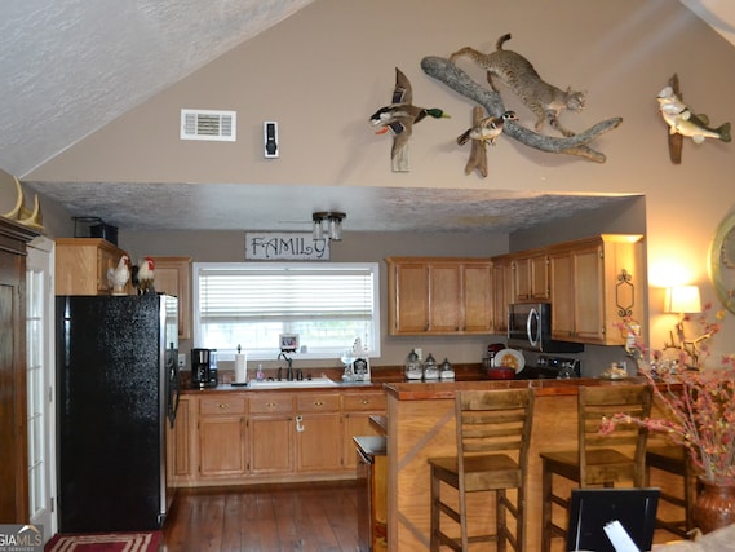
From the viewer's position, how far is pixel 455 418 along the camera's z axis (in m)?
3.73

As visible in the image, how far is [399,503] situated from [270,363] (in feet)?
11.6

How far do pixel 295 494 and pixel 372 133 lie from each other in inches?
123

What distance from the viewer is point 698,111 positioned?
5.01m

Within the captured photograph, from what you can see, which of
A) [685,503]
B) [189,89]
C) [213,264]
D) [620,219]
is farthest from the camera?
[213,264]

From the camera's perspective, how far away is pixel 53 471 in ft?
15.7

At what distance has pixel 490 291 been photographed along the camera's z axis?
7.26m

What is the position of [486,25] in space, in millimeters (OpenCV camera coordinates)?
(800, -1687, 4773)

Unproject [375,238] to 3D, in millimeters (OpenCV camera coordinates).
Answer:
(80, -386, 7312)

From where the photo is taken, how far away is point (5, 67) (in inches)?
121

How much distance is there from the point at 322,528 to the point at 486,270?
3.29 m

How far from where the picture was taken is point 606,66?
16.1ft

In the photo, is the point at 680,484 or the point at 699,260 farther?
the point at 699,260

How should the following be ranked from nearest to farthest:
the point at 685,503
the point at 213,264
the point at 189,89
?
the point at 685,503 < the point at 189,89 < the point at 213,264

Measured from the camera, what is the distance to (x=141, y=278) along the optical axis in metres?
5.51

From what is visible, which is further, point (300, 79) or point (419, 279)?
point (419, 279)

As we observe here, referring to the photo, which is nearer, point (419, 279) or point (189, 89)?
point (189, 89)

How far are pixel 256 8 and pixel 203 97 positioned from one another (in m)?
0.67

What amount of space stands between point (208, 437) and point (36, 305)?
7.15 ft

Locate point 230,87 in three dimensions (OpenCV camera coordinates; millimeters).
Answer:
(-864, -1190, 4489)

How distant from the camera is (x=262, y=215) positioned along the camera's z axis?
19.7ft

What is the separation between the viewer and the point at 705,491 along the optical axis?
1.97 metres

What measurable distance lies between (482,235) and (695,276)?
109 inches
